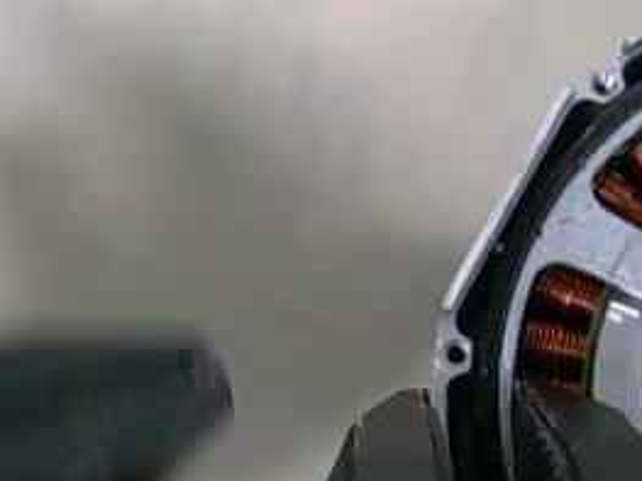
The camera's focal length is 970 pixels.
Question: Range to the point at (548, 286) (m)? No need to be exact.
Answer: 0.10

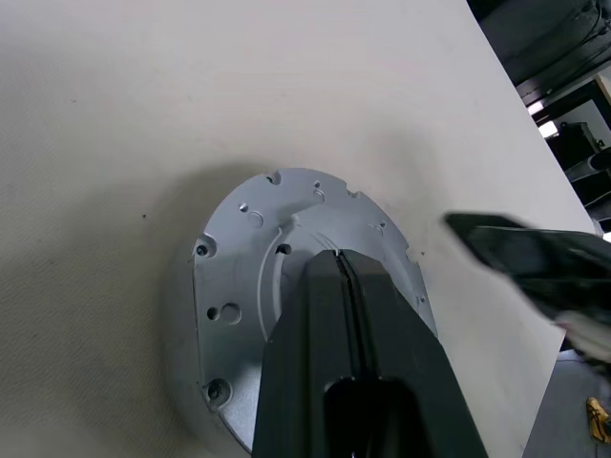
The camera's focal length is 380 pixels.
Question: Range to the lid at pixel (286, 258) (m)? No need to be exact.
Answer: 0.11

